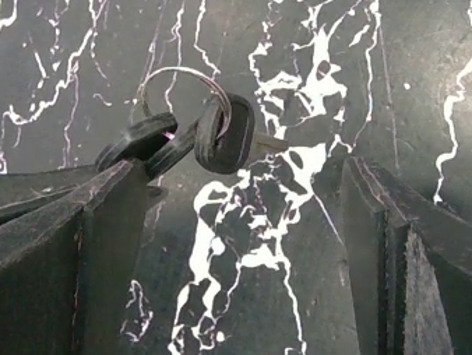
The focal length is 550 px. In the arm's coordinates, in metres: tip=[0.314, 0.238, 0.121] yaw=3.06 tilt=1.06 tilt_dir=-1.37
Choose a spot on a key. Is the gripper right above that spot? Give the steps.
Key: pixel (140, 141)
Where the gripper would land: (352, 168)
Error right in the picture ≈ -0.021 m
Error up in the picture ≈ 0.006 m
Picture right, in the arm's axes = (cos(yaw), sin(yaw)) = (cos(3.06), sin(3.06)) = (-0.997, 0.082)
Picture up, in the arm's axes = (-sin(yaw), cos(yaw)) = (-0.082, -0.997)
Move = error right · picture right + error up · picture up = -0.021 · (-0.997, 0.082) + 0.006 · (-0.082, -0.997) = (0.020, -0.008) m
Goal = tip + move = (0.314, 0.238) + (0.020, -0.008) = (0.334, 0.230) m
Length of the move = √(0.020² + (-0.008)²) = 0.022 m
Lined up (within 0.02 m)? 0.022 ≥ 0.02, so no
